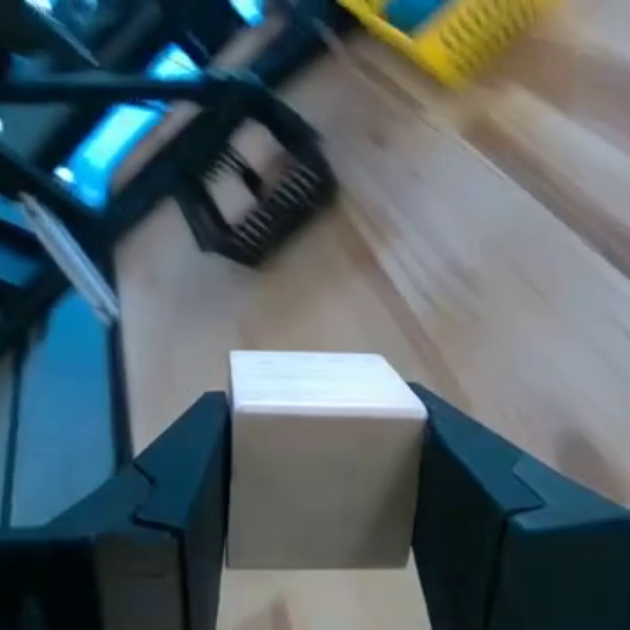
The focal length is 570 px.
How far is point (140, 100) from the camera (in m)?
0.521
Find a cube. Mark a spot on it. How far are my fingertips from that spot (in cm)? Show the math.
Where the fingertips would meet: at (311, 412), depth ≈ 10.9 cm
Cube: at (328, 420), depth ≈ 8.7 cm
Ahead = object depth − fingertip depth = 8.7 − 10.9 = -2.2 cm
Right of the fingertips ≈ 0.0 cm
Down from the fingertips ≈ -0.2 cm
Straight-line distance = √(ahead² + right² + down²) = √((-2.2)² + 0.0² + (-0.2)²) = 2.2 cm
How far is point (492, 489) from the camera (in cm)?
6.6
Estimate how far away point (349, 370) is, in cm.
10.7
